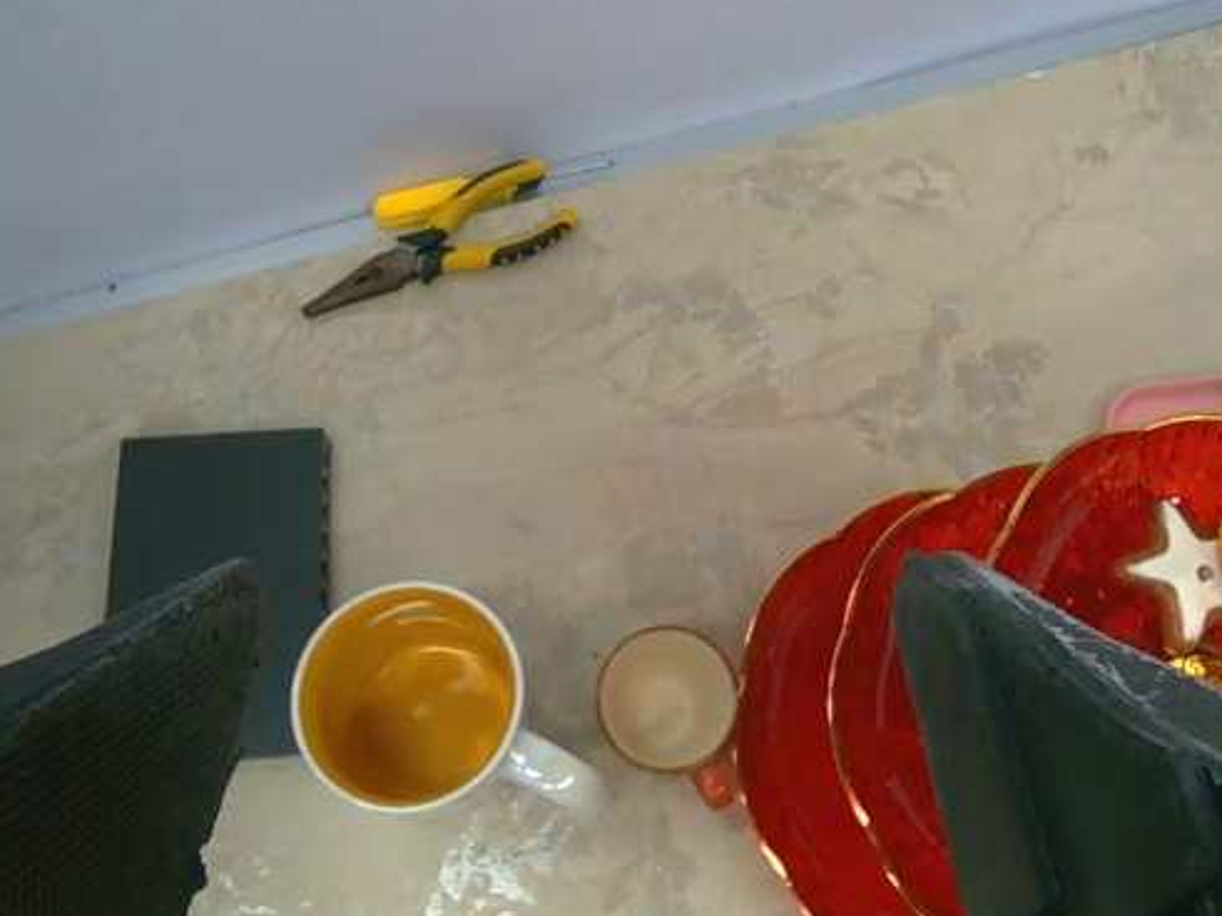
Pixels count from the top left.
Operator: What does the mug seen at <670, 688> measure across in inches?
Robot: ~2.6 inches
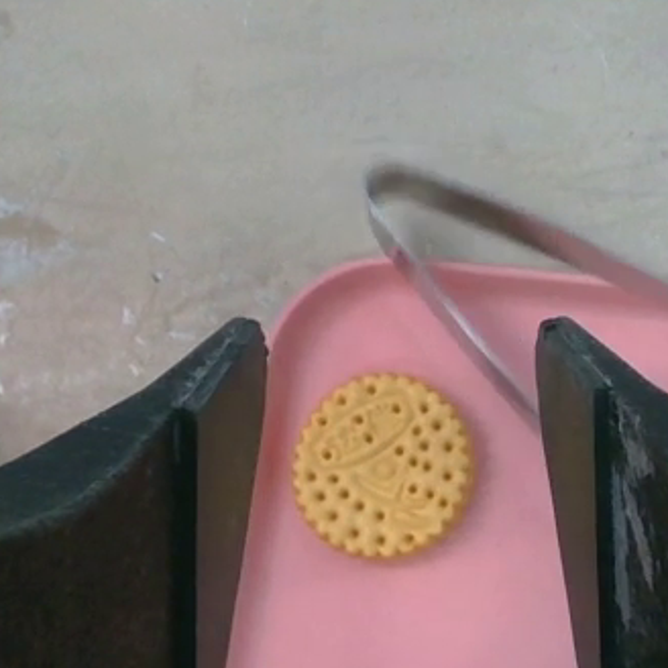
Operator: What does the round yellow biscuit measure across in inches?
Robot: ~1.9 inches
